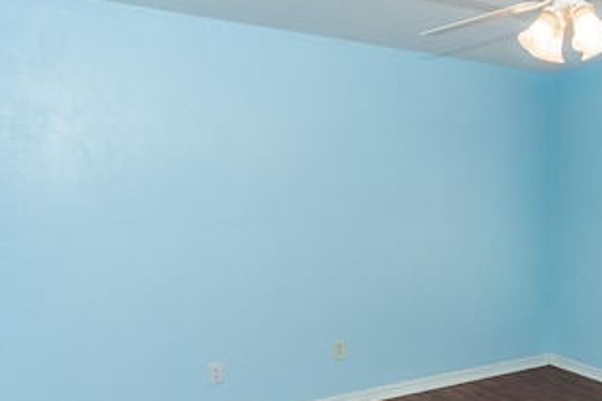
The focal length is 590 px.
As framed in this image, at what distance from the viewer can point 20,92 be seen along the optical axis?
317 centimetres

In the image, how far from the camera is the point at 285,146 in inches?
145

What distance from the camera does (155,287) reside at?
3.39m

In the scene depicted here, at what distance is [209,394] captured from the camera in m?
3.51

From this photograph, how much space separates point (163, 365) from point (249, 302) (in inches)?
22.3

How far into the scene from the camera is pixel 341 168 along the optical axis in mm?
3830

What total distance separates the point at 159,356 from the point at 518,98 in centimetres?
310

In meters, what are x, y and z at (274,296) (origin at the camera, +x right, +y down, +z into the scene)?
(-0.14, 0.59, 3.66)

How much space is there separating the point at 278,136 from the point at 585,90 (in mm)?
2392

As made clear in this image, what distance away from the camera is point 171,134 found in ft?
11.2

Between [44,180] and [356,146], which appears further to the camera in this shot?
[356,146]

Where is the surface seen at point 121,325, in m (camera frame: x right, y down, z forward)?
(-0.91, 0.67, 3.34)

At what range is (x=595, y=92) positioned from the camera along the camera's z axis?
4.16 meters

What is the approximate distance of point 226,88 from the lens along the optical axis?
353 centimetres

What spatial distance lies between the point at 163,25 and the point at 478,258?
8.55ft

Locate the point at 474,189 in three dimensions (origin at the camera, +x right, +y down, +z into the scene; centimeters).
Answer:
(130, -8, 427)

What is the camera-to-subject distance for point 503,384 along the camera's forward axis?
4.12 m

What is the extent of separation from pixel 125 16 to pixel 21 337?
5.52 ft

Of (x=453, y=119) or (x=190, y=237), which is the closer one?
(x=190, y=237)

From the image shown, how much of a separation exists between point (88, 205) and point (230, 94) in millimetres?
954
